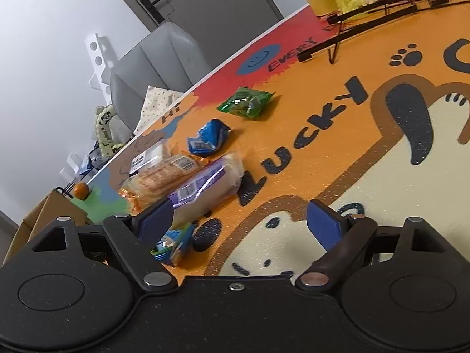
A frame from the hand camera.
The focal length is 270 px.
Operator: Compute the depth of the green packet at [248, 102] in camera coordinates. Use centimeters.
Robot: 31.8 centimeters.
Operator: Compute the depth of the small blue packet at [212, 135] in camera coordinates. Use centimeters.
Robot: 31.5 centimeters.
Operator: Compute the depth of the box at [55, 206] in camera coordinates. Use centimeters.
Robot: 33.0 centimeters.
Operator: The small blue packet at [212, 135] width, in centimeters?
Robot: 3.3 centimeters.
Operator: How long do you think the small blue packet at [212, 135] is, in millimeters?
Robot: 55 millimeters.
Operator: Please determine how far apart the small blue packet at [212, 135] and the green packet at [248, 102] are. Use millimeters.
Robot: 57 millimeters.
